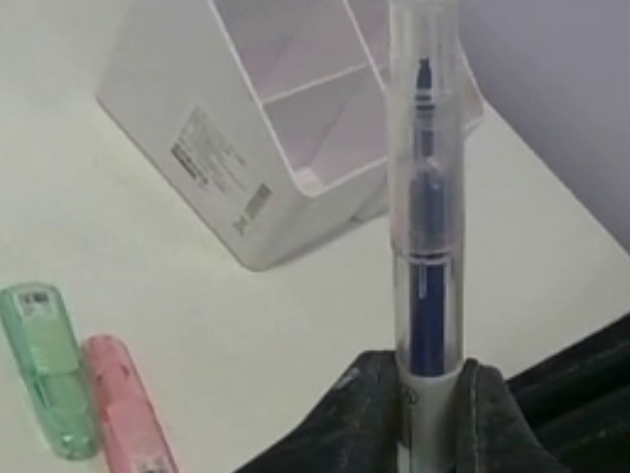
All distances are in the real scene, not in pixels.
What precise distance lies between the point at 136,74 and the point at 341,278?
159mm

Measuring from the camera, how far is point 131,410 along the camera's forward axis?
0.44 metres

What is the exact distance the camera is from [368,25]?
1.980ft

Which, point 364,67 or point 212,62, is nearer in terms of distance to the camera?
point 212,62

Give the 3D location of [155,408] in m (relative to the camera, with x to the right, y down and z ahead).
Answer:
(-0.072, 0.079, 0.457)

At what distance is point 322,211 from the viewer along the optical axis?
53.3cm

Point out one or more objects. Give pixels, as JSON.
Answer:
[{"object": "clear pen", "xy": [422, 170]}]

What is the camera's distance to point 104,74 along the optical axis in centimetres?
55.3

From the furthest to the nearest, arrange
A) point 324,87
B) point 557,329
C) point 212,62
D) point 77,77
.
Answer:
point 557,329 → point 77,77 → point 324,87 → point 212,62

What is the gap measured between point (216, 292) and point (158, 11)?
0.14 meters

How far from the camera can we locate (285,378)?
1.646 feet

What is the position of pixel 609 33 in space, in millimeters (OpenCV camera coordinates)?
(228, -159, 729)

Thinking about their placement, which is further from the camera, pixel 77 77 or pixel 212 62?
pixel 77 77

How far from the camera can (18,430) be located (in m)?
0.42

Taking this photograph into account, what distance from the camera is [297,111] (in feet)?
1.72

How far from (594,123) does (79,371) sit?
18.97 inches

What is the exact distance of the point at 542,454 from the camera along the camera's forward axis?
0.324 feet

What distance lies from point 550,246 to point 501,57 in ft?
0.62
